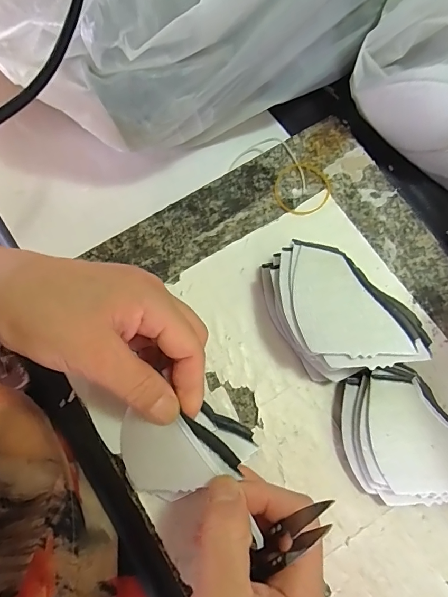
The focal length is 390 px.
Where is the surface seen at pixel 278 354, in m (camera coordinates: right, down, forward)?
(0.040, 0.042, 0.293)

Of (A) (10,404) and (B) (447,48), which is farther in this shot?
(A) (10,404)

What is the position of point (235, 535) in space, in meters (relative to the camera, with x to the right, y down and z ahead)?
(0.006, 0.110, 0.183)

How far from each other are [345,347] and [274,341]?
0.06m

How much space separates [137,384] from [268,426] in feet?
0.39

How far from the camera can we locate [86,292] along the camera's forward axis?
0.633ft

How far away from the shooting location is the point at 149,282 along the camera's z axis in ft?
0.70

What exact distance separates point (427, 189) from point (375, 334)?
185 millimetres

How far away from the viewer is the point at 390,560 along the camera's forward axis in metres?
0.26

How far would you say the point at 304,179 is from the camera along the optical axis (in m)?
0.33

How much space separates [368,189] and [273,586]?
0.28m

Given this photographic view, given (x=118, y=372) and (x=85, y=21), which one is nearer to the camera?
(x=118, y=372)

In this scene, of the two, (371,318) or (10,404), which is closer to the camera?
(371,318)

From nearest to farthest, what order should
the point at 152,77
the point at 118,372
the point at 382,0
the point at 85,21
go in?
the point at 118,372
the point at 85,21
the point at 152,77
the point at 382,0

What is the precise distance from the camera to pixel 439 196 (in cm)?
35.9

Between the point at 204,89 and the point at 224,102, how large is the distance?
3.3cm

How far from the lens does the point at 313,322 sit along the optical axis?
0.830 feet

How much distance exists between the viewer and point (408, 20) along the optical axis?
10.63 inches

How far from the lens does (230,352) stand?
0.960 ft

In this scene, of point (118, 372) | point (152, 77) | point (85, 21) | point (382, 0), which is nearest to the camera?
point (118, 372)

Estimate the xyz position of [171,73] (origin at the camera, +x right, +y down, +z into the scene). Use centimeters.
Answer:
(-3.6, -15.4, 27.0)

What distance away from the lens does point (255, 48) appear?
283 mm

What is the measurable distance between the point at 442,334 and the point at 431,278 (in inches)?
1.75
